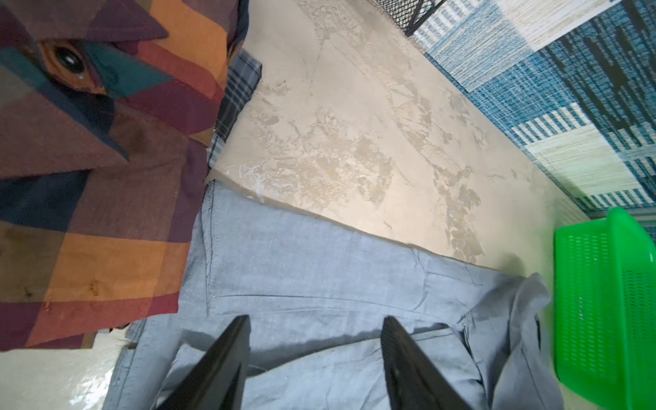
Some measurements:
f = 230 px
From the camera's viewpoint, is pixel <235, 242> closer in than pixel <299, 149>? Reply YES or NO.
Answer: YES
Which one is less deep in the scene, pixel <219, 309> or pixel <437, 280>?
Answer: pixel <219, 309>
Camera distance of pixel <259, 188>?
Answer: approx. 26 cm
In terms of depth, which comes first from the camera: pixel <329, 309> or pixel <362, 86>?
Answer: pixel <329, 309>
How much distance lies between pixel <362, 86> and pixel <235, 242>, point to point?
Answer: approx. 28 cm
Measure pixel <329, 309> to pixel <299, 149>, straight line.
Answer: approx. 18 cm
How far do you reckon pixel <259, 188> is from pixel <219, 309>?
Answer: approx. 12 cm
